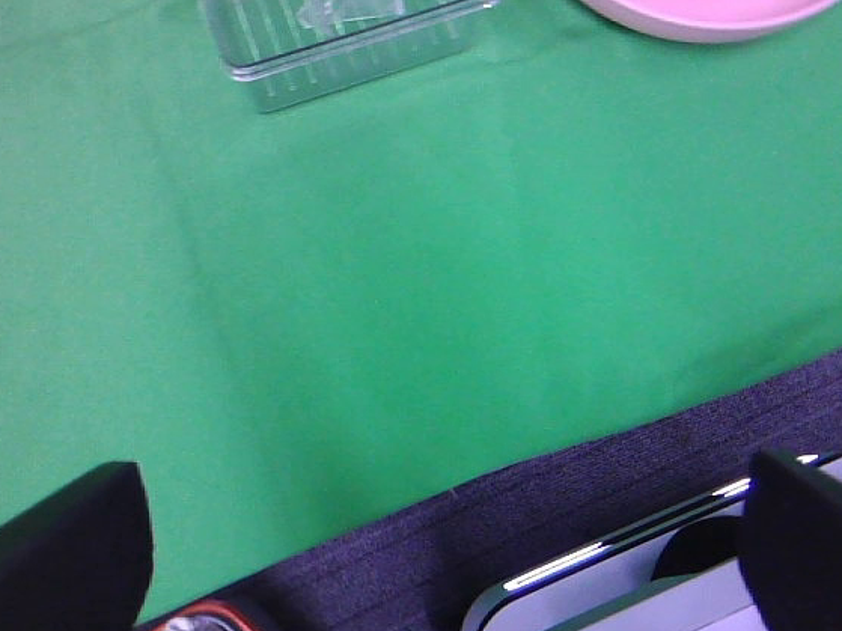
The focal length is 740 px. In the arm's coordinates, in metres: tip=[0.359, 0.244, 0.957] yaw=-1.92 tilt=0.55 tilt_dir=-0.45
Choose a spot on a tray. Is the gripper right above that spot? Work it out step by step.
Tray: pixel (341, 39)
Where the gripper would land: (402, 473)
Gap right in the image ≈ -0.033 m
Gap up in the image ≈ 0.193 m
Image right, in the arm's axes = (cos(yaw), sin(yaw)) = (cos(-1.92), sin(-1.92)) = (-0.342, -0.940)
Image up, in the arm's axes = (-sin(yaw), cos(yaw)) = (0.940, -0.342)
Move = gap right * image right + gap up * image up = -0.033 * (-0.342, -0.940) + 0.193 * (0.940, -0.342) = (0.193, -0.035) m
New position = tip + move = (0.359, 0.244) + (0.193, -0.035) = (0.552, 0.209) m
Distance to move = sqrt(0.193^2 + (-0.035)^2) = 0.196 m
Lined up (within 0.02 m)? 0.196 >= 0.02, so no
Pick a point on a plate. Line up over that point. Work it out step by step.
Plate: pixel (702, 8)
Where the gripper would land: (402, 473)
Gap right in the image ≈ 0.152 m
Gap up in the image ≈ 0.240 m
Image right, in the arm's axes = (cos(yaw), sin(yaw)) = (cos(-1.92), sin(-1.92)) = (-0.342, -0.940)
Image up, in the arm's axes = (-sin(yaw), cos(yaw)) = (0.940, -0.342)
Move = gap right * image right + gap up * image up = 0.152 * (-0.342, -0.940) + 0.240 * (0.940, -0.342) = (0.174, -0.225) m
New position = tip + move = (0.359, 0.244) + (0.174, -0.225) = (0.533, 0.019) m
Distance to move = sqrt(0.174^2 + (-0.225)^2) = 0.284 m
Lined up to begin with (within 0.02 m)? 0.284 >= 0.02, so no
